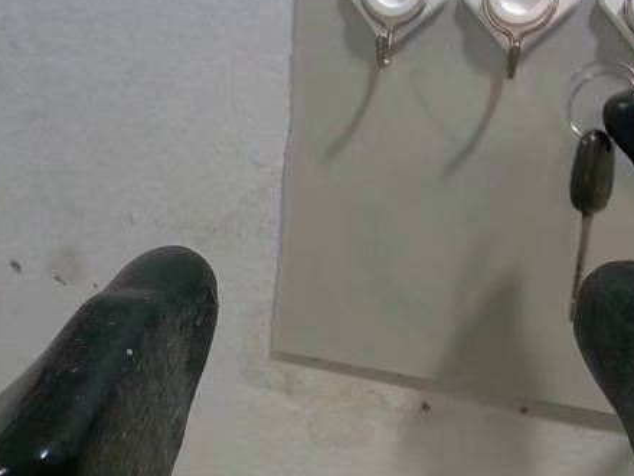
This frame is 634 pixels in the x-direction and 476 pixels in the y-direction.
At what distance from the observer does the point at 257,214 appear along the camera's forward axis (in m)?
0.35

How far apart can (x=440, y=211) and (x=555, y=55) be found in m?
0.10

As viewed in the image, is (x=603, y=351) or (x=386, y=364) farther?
(x=386, y=364)

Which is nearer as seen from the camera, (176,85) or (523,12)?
(523,12)

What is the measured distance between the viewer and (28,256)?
40.6 cm

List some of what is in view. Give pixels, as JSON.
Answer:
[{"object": "keys", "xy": [592, 183]}]

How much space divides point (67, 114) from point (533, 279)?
0.30 meters

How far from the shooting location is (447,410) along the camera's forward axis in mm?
339

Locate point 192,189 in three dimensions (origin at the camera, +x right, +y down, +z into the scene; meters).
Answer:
(-0.074, -0.029, 0.359)

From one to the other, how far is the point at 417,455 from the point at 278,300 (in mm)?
125

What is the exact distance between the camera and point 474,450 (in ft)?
1.11

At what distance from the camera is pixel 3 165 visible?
39.7 centimetres

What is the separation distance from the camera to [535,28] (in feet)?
0.89

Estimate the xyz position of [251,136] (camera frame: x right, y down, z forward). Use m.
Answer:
(-0.037, -0.058, 0.339)

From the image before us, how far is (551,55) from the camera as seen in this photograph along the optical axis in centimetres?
27.6

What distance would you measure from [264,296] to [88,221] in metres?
0.13

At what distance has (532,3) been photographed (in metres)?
0.27
